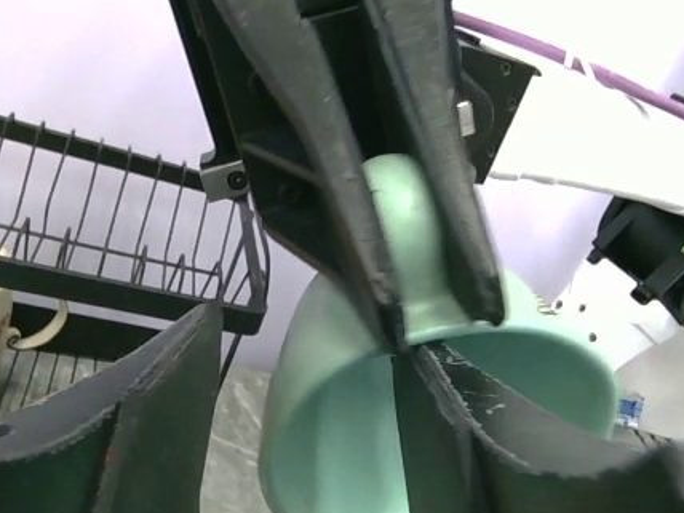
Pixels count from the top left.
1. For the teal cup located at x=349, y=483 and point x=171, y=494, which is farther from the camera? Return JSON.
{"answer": "teal cup located at x=349, y=483"}
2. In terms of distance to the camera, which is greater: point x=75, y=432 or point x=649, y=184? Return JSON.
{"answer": "point x=649, y=184"}
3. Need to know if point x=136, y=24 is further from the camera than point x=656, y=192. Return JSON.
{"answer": true}
